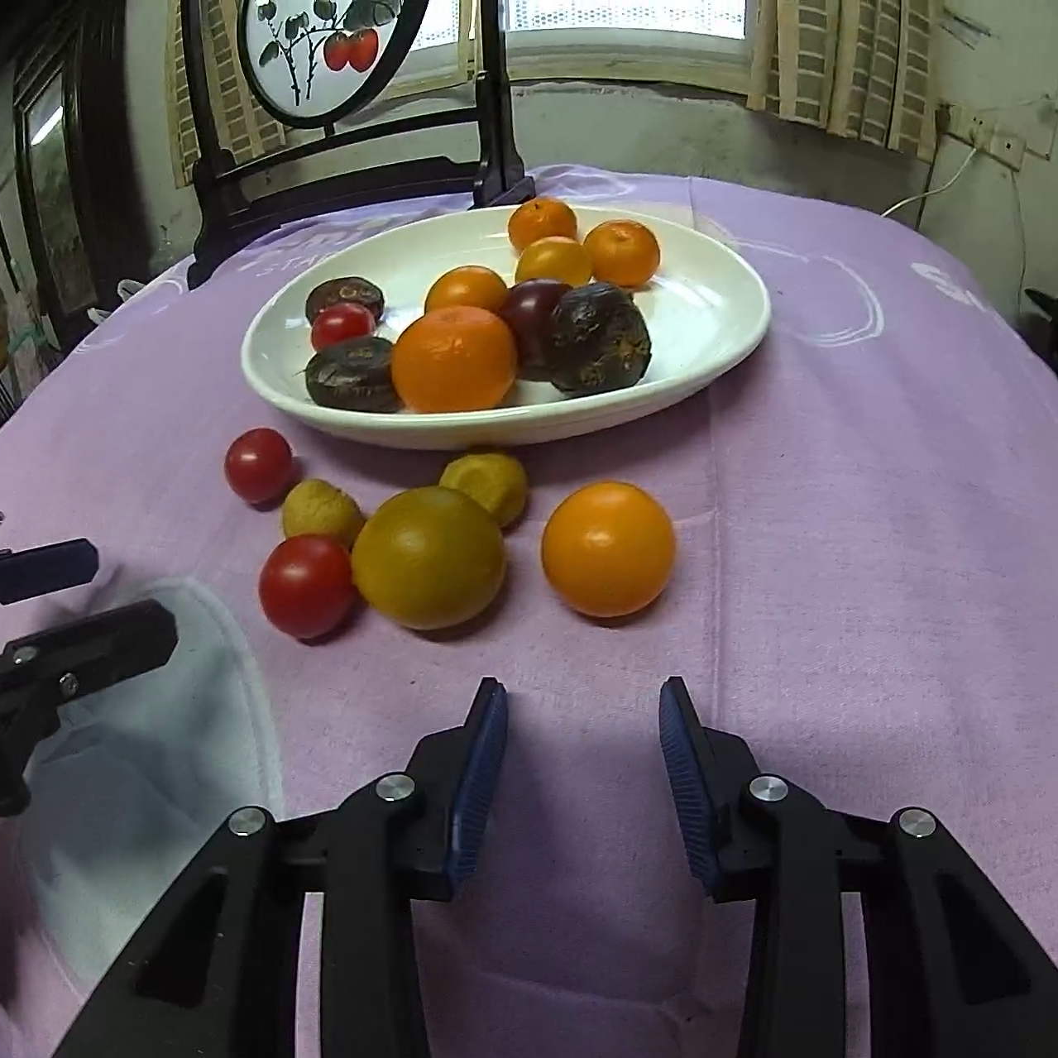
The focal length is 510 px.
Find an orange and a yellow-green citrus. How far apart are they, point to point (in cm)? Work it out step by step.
Orange: pixel (606, 549), depth ≈ 12.4 cm
Yellow-green citrus: pixel (428, 557), depth ≈ 12.0 cm
Gap across the image ≈ 4.4 cm
Depth gap = 12.4 - 12.0 = 0.4 cm
Distance = √(gap across the image² + depth gap²) = √(4.4² + 0.4²) = 4.4 cm
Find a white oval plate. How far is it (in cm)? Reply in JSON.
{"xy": [714, 305], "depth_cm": 22.8}
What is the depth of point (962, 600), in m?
0.135
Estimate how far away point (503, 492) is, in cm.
14.8
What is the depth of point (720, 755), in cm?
8.5
